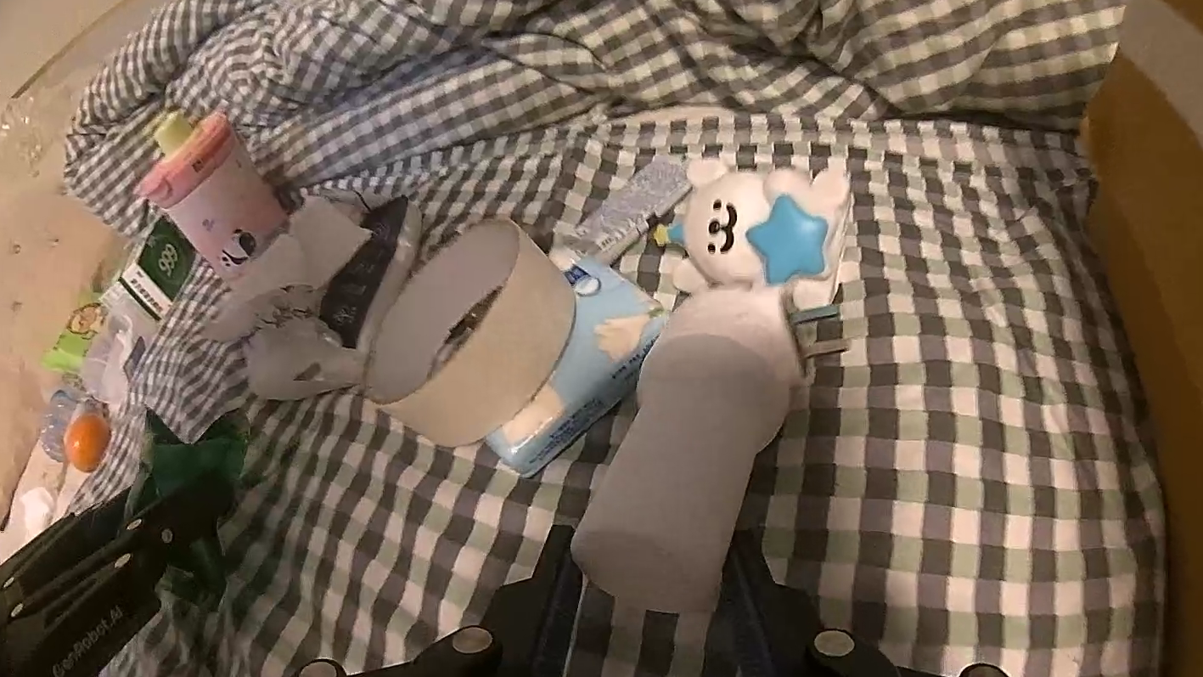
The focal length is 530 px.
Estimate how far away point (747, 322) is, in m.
0.141
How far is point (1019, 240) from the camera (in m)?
0.179
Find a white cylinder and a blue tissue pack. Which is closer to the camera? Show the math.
White cylinder: at (716, 383), depth: about 12.9 cm
Blue tissue pack: at (617, 322), depth: about 17.1 cm
Compare the depths: 12.9 < 17.1
Closer: white cylinder
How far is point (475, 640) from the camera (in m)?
0.073
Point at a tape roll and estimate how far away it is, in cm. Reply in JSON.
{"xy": [504, 360], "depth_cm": 15.2}
